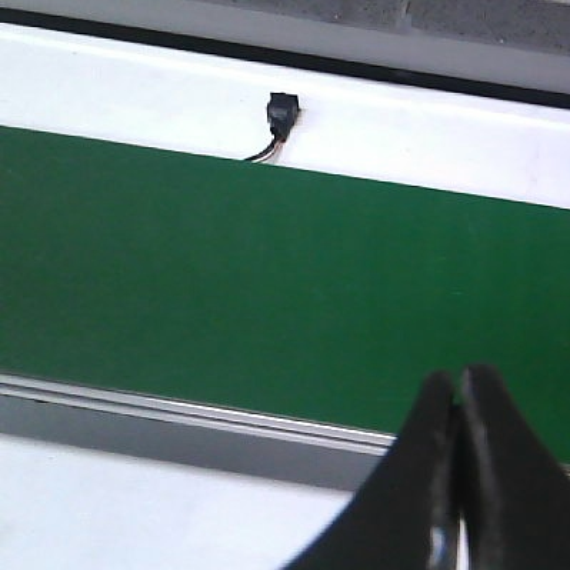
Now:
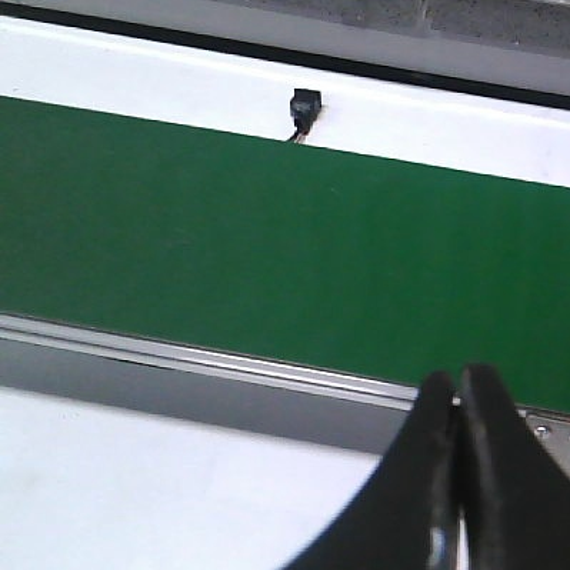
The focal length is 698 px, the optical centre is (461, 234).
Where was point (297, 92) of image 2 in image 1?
[274, 96]
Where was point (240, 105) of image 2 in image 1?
[215, 110]
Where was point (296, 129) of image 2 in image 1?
[273, 137]
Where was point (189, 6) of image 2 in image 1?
[157, 4]
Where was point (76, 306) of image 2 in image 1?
[41, 357]
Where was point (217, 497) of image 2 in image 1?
[198, 545]
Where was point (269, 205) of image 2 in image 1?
[242, 236]
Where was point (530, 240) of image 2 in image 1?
[515, 268]
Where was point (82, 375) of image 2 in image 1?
[53, 422]
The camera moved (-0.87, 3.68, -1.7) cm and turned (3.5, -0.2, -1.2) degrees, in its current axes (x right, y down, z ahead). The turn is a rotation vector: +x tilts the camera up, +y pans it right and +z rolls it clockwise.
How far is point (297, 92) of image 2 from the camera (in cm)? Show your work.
In image 1: (274, 96)
Lens distortion: small
Without the rotation = (274, 96) rotated by (-3.5, 0.2, 1.2) degrees = (281, 136)
Shift in y = 136 - 92 = 44 px
Pixels from centre = 136 - 234 = -98 px
Depth = (focal length * move down - pixels from centre * move ahead) / shift = (698 * 3.68 - (-98) * (-1.7)) / 44 = (2568.64 - 166.6) / 44 = 2402.04 / 44 = 54.6 cm
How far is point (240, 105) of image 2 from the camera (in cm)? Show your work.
In image 1: (215, 110)
Lens distortion: small
Without the rotation = (215, 110) rotated by (-3.5, 0.2, 1.2) degrees = (222, 149)
Shift in y = 149 - 105 = 44 px
Pixels from centre = 149 - 234 = -85 px
Depth = (focal length * move down - pixels from centre * move ahead) / shift = (698 * 3.68 - (-85) * (-1.7)) / 44 = (2568.64 - 144.5) / 44 = 2424.14 / 44 = 55.1 cm
